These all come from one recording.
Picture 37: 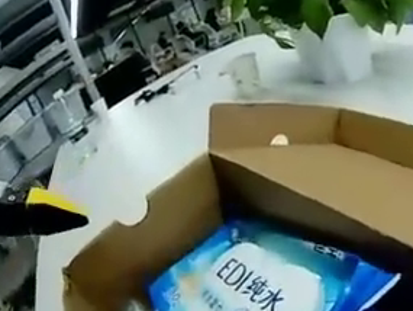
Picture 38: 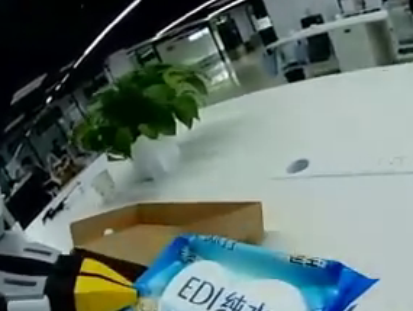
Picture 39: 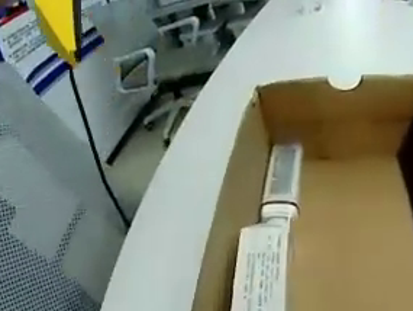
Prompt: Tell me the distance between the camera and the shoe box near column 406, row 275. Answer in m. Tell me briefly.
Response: Around 0.163 metres.

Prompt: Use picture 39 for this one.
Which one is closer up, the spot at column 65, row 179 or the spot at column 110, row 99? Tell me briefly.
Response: Pretty sure it's the spot at column 65, row 179.

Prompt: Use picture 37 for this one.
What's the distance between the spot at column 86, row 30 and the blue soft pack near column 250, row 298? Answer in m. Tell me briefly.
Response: It comes to 6.738 metres.

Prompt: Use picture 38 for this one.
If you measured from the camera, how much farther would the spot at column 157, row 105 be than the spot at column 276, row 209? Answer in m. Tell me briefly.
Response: Roughly 0.320 metres farther from the camera.

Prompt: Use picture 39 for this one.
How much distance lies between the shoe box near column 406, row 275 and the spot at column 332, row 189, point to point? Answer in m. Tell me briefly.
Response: 0.102 metres

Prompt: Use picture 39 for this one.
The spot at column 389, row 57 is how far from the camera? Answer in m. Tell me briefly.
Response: 0.438 metres or so.

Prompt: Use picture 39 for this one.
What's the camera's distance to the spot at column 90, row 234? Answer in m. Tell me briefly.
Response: Around 0.287 metres.

